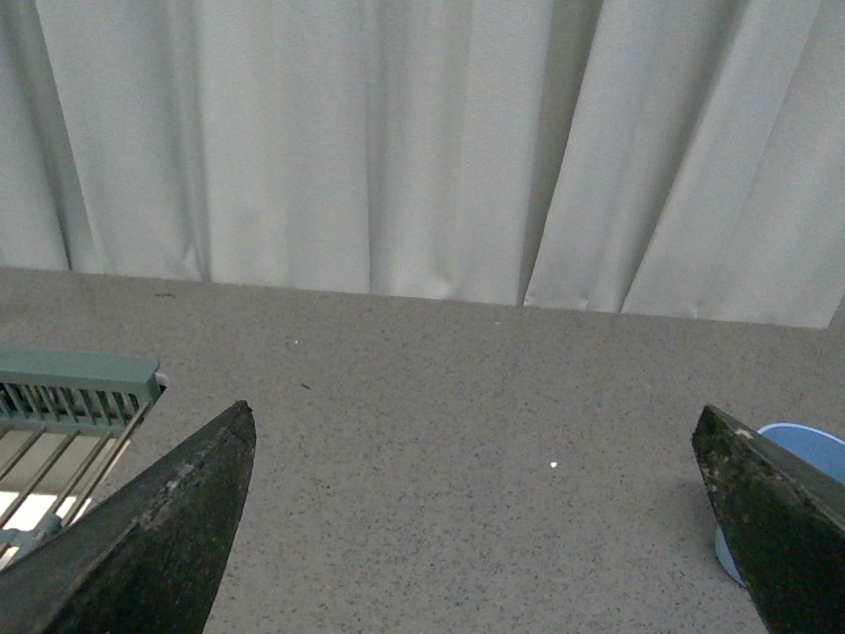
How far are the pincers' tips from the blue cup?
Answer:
37.6 centimetres
